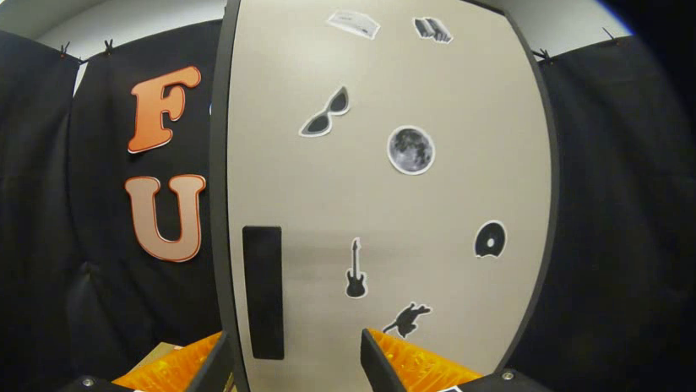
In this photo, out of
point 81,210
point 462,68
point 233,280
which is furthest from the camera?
point 81,210

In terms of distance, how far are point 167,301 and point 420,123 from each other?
889 millimetres

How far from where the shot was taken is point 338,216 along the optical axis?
227 mm

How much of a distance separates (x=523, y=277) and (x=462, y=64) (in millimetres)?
267

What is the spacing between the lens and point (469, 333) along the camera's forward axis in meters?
0.25

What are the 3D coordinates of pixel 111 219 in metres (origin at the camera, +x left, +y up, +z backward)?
(0.759, -0.068, -0.653)

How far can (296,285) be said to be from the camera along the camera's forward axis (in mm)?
224

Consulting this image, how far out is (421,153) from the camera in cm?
23.5

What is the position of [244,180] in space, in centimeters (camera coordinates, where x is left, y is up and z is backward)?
(8.4, 1.6, -21.5)

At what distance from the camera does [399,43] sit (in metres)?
0.23

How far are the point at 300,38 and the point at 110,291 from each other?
100.6 cm

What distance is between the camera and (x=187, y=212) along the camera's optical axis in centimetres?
66.1

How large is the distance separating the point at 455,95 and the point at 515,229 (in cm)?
16.2

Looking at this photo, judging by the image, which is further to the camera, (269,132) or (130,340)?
(130,340)

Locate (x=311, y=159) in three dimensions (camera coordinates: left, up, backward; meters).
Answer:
(0.029, 0.034, -0.222)

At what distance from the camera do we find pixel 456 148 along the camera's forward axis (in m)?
0.24

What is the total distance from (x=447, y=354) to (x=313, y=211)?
0.794ft

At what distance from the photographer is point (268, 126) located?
0.709 ft

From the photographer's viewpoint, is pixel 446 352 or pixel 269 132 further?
pixel 446 352

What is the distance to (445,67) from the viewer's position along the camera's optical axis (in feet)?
0.78

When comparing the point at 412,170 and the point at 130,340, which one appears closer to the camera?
the point at 412,170

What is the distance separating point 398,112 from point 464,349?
298 millimetres

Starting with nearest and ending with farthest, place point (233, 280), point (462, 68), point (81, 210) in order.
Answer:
point (233, 280) < point (462, 68) < point (81, 210)
